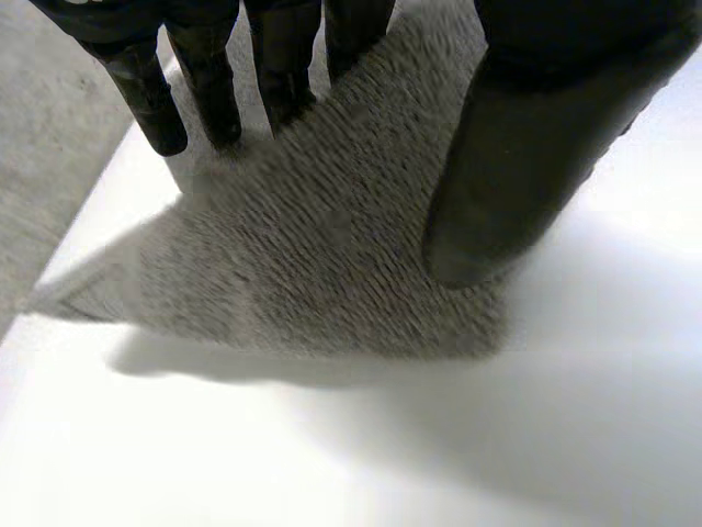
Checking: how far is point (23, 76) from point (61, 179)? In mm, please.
132

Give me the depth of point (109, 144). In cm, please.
61.4

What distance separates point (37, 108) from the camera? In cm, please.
55.0

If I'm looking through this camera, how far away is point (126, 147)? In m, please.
0.596

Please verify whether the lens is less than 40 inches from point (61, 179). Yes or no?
yes

